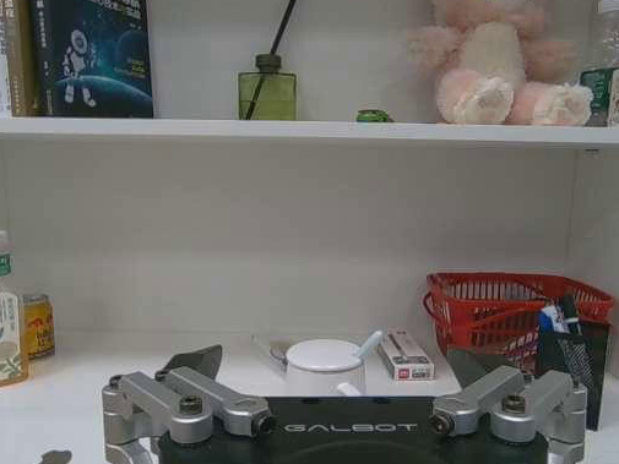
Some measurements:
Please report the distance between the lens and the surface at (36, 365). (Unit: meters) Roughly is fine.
Somewhere near 0.67 meters.
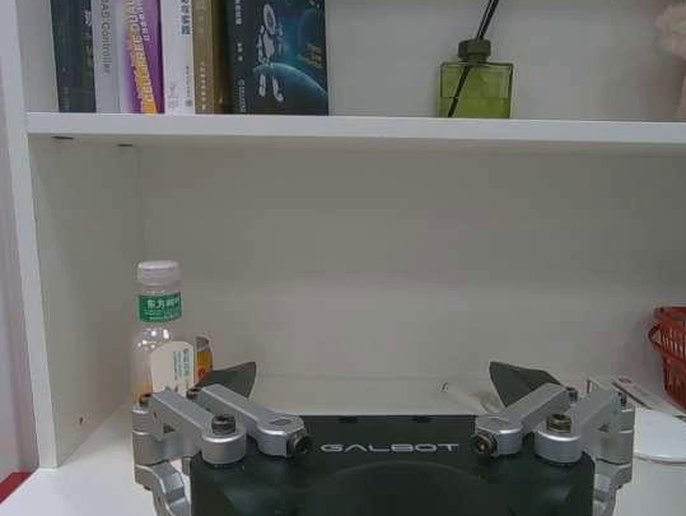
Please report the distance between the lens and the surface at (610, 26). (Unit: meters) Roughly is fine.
Somewhere near 0.63 meters.
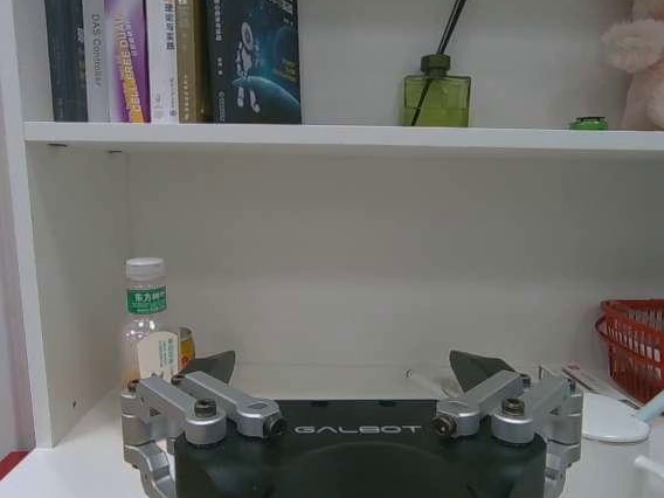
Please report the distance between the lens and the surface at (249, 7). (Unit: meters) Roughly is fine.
Somewhere near 0.51 meters.
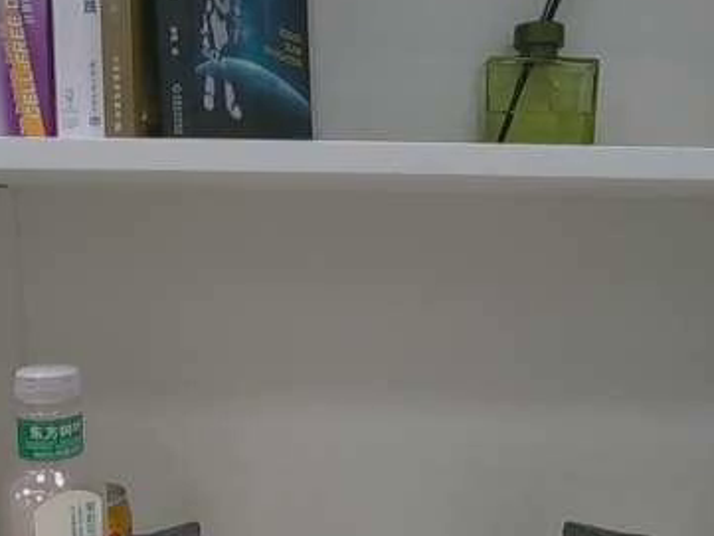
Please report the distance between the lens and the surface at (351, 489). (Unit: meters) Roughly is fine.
Somewhere near 0.68 meters.
